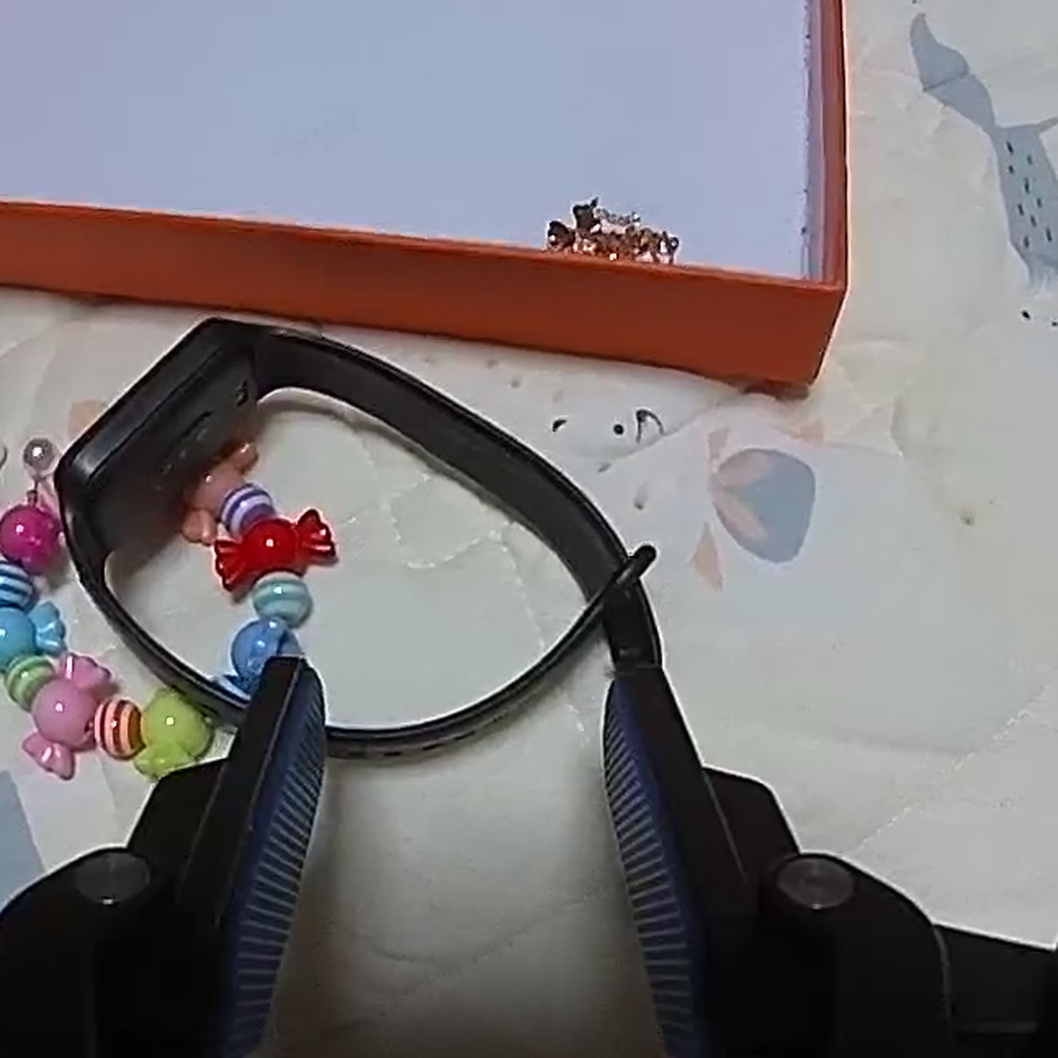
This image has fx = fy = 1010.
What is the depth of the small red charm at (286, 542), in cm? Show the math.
Physical size ≈ 2.1 cm
Opposite edges: (217, 565), (329, 529)
Apparent size = √((329 − 217)² + (565 − 529)²) = 118 px
Distance from the camera = focal length × physical size / apparent size = 1010 × 2.1 / 118 = 18.0 cm
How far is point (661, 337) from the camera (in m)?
0.179
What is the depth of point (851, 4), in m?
0.249
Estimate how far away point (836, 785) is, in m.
0.146
